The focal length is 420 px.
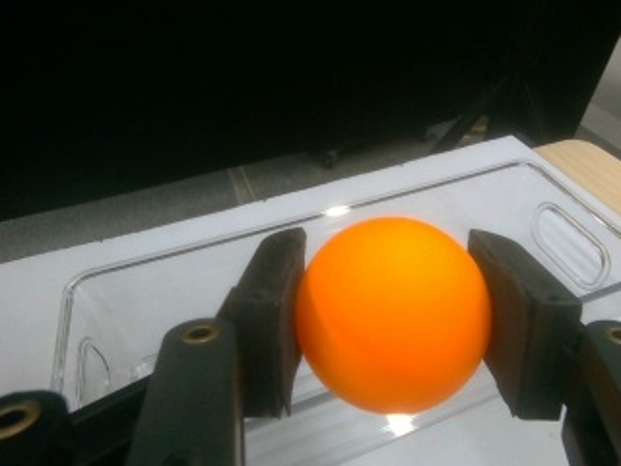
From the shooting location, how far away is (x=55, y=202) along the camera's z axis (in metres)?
1.257

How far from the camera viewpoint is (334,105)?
1273mm

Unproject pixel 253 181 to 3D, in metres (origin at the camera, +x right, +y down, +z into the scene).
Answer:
(-0.189, -0.174, 1.449)

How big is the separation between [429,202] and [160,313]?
0.161 m

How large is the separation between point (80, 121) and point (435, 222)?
1.117m

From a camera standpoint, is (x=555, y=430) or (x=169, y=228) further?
(x=169, y=228)

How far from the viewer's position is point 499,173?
0.243 meters

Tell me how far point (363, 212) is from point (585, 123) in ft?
6.334

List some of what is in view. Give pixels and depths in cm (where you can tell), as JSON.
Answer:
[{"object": "tray", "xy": [577, 243], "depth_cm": 22.6}, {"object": "orange ball", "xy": [392, 313]}]

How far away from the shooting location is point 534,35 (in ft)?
3.467

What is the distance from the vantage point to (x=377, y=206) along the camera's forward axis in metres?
0.230

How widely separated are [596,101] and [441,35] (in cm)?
113.1

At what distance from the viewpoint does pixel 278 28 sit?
107.7 cm

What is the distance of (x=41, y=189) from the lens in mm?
1218

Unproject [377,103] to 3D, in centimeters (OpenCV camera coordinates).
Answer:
(21.1, -40.3, 130.2)

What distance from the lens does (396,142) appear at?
161.0 centimetres

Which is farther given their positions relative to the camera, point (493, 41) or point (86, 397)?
point (493, 41)

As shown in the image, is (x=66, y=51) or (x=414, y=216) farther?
(x=66, y=51)
